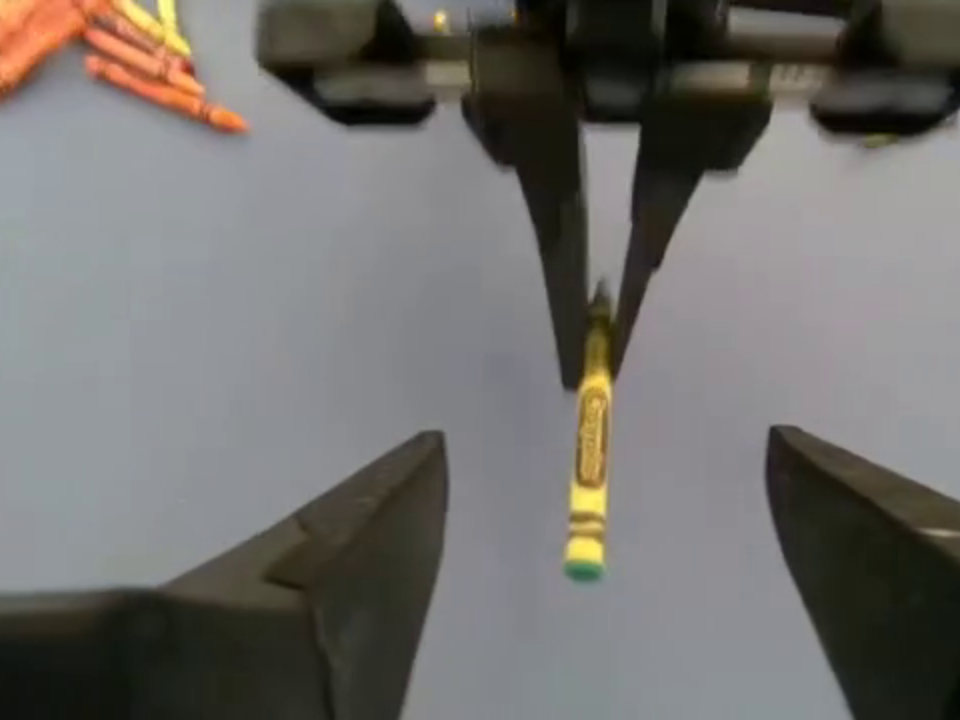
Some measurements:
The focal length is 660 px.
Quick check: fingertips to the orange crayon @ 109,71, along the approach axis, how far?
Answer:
Approximately 0.259 metres
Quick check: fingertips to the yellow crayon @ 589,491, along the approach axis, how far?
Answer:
Approximately 0.037 metres
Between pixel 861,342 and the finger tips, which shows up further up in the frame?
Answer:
Pixel 861,342
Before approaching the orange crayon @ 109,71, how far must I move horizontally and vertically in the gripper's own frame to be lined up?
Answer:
0.231 metres to the left, 0.076 metres up
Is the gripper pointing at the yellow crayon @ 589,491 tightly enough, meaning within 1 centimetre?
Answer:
Nope
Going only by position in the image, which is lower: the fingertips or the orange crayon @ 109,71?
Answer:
The fingertips
